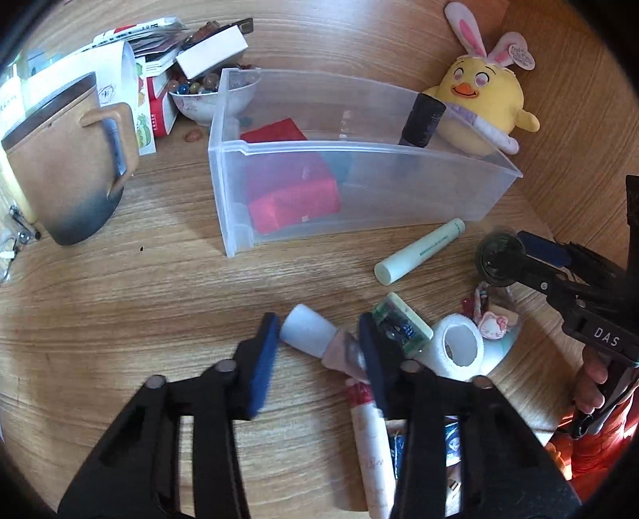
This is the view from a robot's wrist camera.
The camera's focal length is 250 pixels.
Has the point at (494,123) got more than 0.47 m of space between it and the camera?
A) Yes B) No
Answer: B
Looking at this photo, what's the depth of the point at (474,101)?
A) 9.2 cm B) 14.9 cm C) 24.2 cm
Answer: C
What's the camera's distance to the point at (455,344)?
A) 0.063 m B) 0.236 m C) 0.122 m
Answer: C
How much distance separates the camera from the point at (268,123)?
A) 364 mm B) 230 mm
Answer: B
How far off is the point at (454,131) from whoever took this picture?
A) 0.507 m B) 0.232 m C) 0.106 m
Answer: B
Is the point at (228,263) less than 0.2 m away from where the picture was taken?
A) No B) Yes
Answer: B
